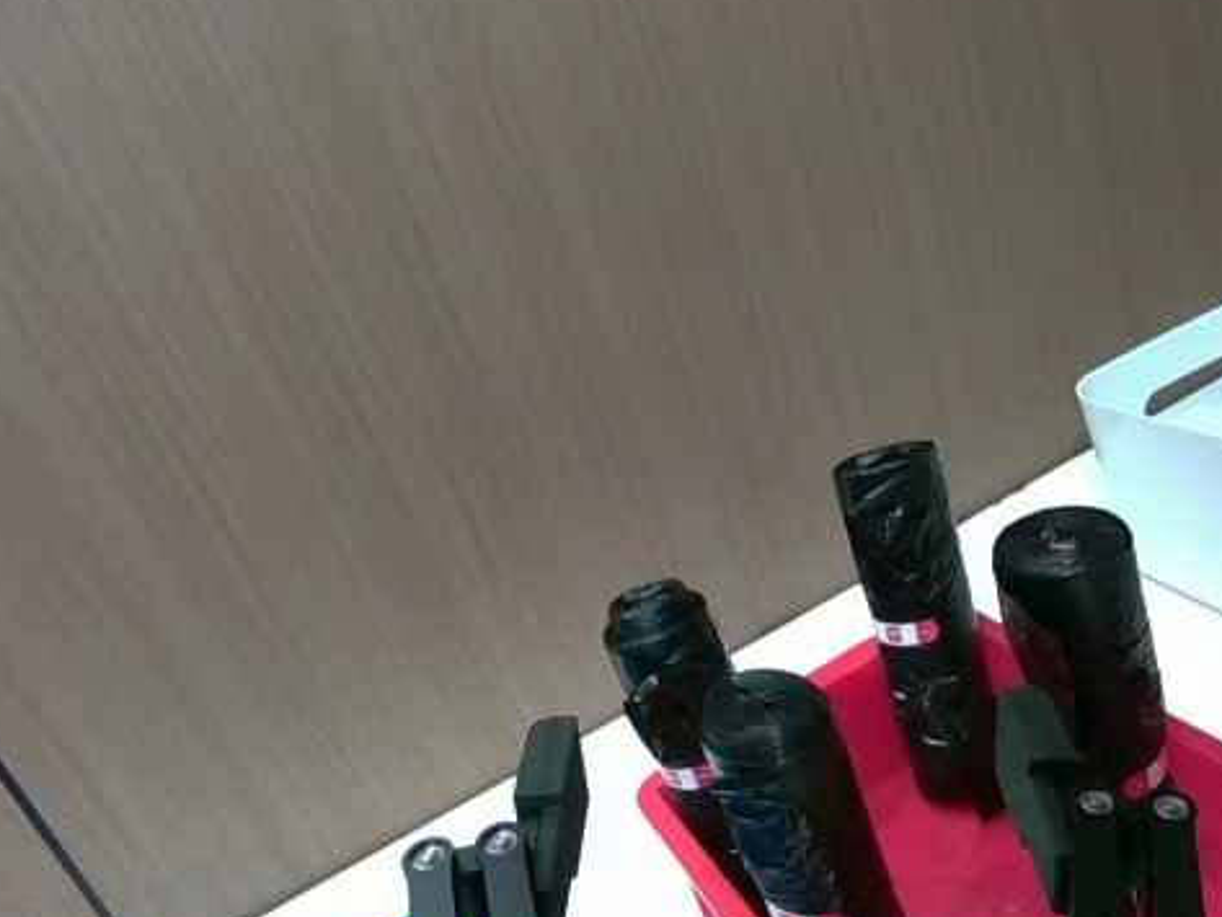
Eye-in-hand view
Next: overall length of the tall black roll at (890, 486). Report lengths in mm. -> 162 millimetres
